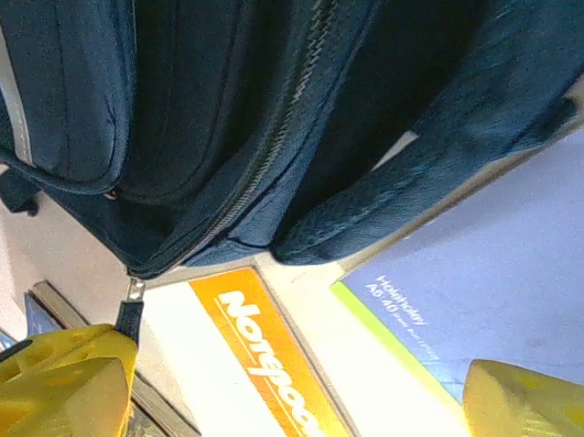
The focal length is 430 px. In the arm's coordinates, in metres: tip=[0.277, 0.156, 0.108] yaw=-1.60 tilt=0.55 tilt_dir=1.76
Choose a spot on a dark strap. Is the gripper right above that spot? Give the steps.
Dark strap: pixel (17, 192)
Where the gripper would land: (421, 202)
Error right in the image ≈ -0.273 m
Error up in the image ≈ -0.064 m, ignoring height (the point only appears above the landing spot because of the viewpoint)
Image right, in the arm's axes = (cos(yaw), sin(yaw)) = (cos(-1.60), sin(-1.60)) = (-0.029, -1.000)
Image up, in the arm's axes = (-sin(yaw), cos(yaw)) = (1.000, -0.029)
Move = error right × image right + error up × image up = -0.273 × (-0.029, -1.000) + (-0.064) × (1.000, -0.029) = (-0.056, 0.275) m
Goal = tip + move = (0.277, 0.156) + (-0.056, 0.275) = (0.221, 0.431) m
Length of the move = √((-0.056)² + 0.275²) = 0.281 m
Lined up (within 0.02 m)? 0.281 ≥ 0.02, so no
